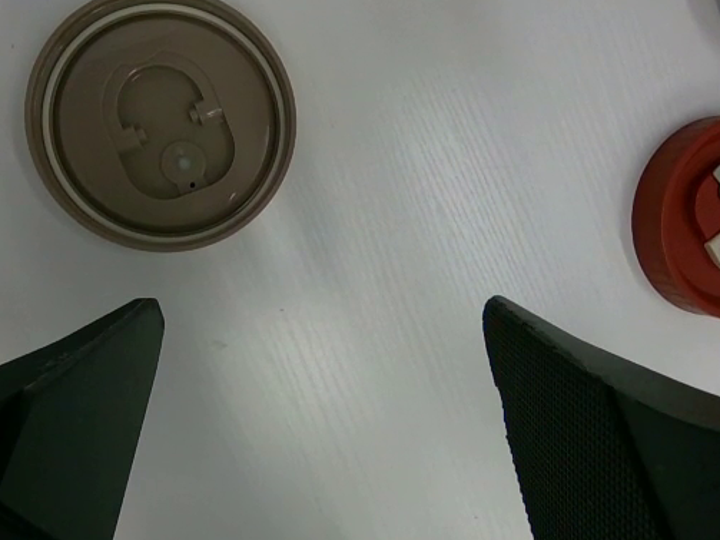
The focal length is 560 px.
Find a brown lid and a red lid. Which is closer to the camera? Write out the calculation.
Brown lid: at (161, 96), depth ~ 25.0 cm
Red lid: at (699, 199), depth ~ 29.4 cm
Compare the depths: 25.0 < 29.4
Closer: brown lid
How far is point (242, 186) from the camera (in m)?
0.26
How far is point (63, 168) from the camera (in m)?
0.24
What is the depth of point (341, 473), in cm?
28.5
